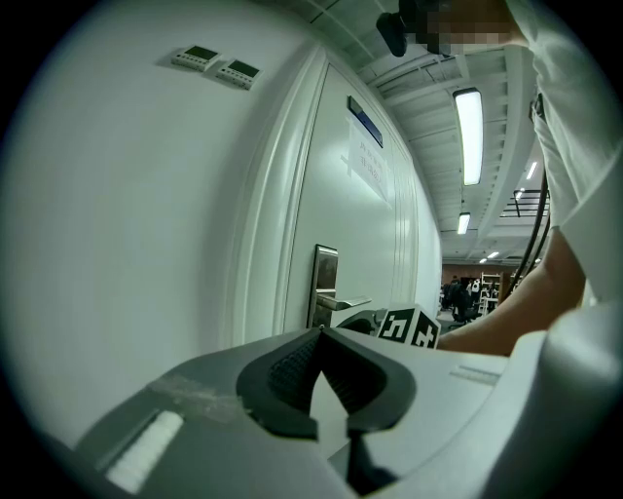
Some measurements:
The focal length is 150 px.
**Question:** What's the camera's distance to the lock plate at <324, 277>? Use mm.
**Answer:** 339

**Question:** the depth at the surface at <284, 266>? Use mm.
**Answer:** 275

**Question:** Camera distance of the surface at <226, 282>? Use mm.
**Answer:** 205

**Question:** From this vantage point, how far off is the surface at <287, 135>? Use mm.
**Answer:** 254

**Question:** Depth-wise, the surface at <304, 296> or the surface at <185, 287>: which comes first?
**Answer:** surface at <185, 287>

**Question:** What depth does the camera see the surface at <231, 138> at? Use mm.
**Answer:** 199

**Question:** how far away is the surface at <225, 172> from the camera in this shot
Use mm.
**Answer:** 200

